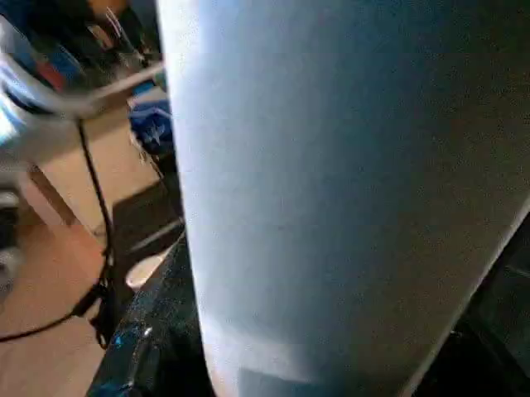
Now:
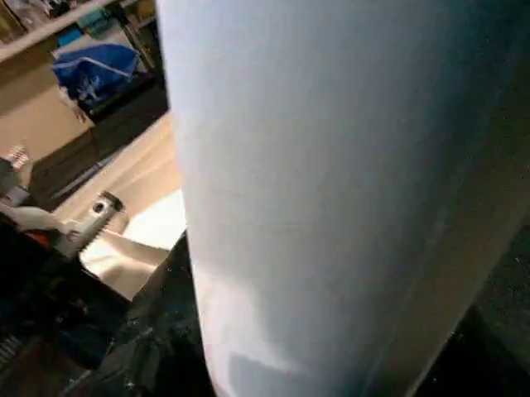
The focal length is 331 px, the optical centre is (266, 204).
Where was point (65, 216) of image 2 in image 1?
hidden
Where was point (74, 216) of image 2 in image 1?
hidden
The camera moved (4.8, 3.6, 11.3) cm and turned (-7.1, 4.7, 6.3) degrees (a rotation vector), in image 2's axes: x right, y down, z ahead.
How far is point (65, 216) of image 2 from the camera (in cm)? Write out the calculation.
Match in image 1: hidden, so can't triangulate
Depth ≈ 39.4 cm
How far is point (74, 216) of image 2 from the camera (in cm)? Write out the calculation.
Match in image 1: hidden, so can't triangulate
Depth ≈ 39.1 cm
